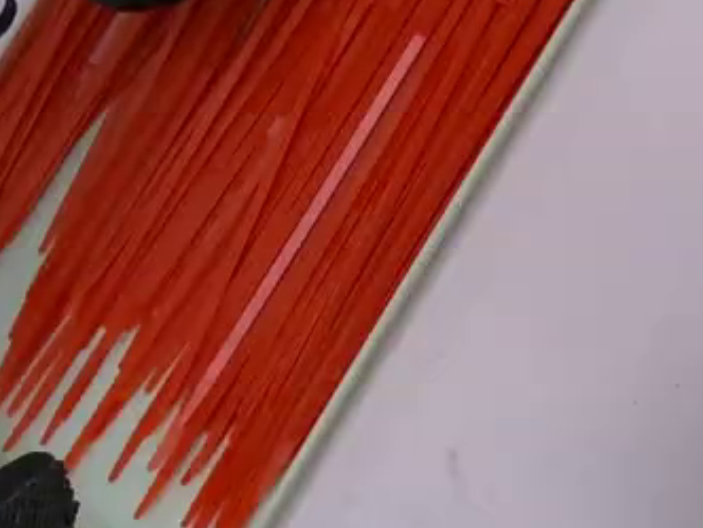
- point (356, 28)/point (570, 503) closer to camera: Point (570, 503)
- measured depth of point (60, 429): 15.8in
- range to point (73, 403): 15.7in
